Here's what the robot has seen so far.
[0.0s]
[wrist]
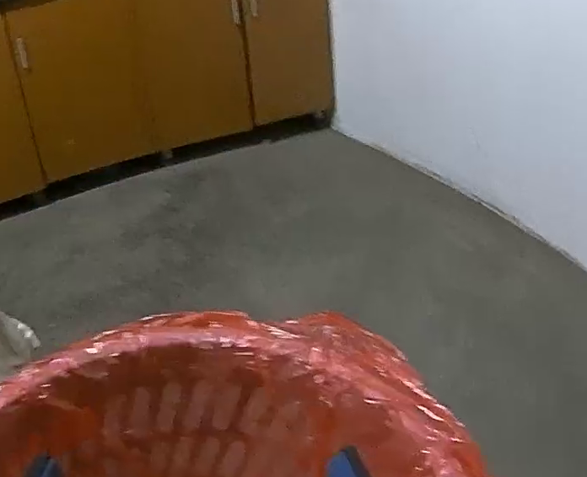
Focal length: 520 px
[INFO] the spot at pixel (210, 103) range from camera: 6.0 ft
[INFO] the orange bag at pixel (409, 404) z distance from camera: 0.8 ft
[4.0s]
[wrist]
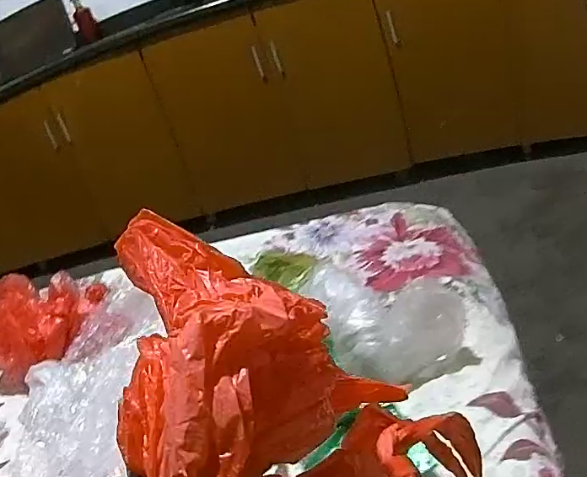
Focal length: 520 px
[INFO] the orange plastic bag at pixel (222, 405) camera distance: 0.3 ft
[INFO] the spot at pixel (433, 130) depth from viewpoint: 5.5 ft
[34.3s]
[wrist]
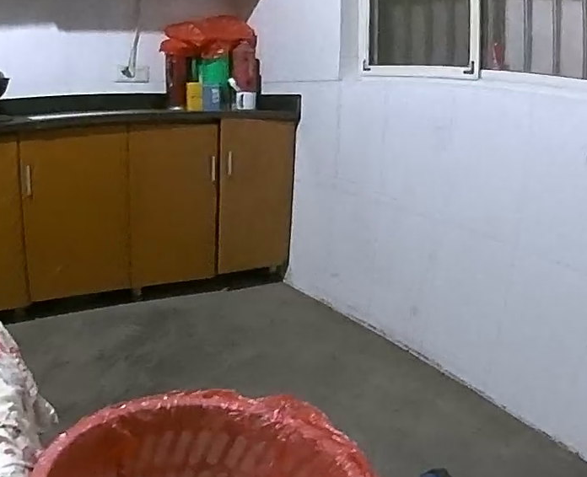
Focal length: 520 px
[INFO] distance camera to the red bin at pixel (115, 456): 1.5 ft
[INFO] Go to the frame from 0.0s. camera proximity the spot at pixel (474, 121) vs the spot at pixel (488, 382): The spot at pixel (488, 382)
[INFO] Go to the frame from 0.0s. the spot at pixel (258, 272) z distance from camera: 4.1 ft
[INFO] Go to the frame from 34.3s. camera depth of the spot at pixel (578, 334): 4.2 ft
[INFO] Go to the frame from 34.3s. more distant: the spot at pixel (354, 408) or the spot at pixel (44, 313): The spot at pixel (44, 313)
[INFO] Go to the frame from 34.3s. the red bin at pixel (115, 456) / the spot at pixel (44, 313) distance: 5.4 ft
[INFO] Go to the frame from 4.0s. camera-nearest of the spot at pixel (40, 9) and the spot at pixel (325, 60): The spot at pixel (325, 60)
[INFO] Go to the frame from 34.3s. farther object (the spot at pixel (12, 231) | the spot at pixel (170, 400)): The spot at pixel (12, 231)
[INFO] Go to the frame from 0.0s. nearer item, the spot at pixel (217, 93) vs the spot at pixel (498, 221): The spot at pixel (498, 221)
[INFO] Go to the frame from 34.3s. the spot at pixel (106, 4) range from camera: 7.2 ft
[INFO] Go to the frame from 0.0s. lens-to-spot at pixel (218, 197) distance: 5.3 ft
